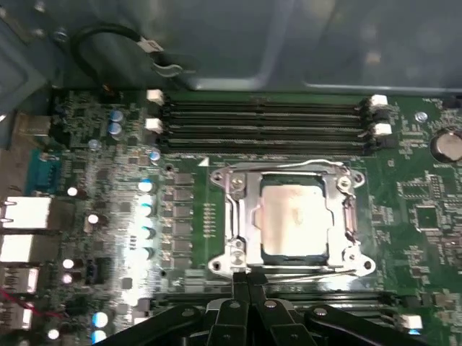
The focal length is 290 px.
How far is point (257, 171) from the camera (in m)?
0.19
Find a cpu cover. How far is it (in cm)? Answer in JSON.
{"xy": [242, 215], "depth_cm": 17.8}
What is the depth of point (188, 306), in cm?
10.6
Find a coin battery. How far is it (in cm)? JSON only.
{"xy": [447, 144], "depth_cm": 19.4}
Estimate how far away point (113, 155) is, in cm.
18.9
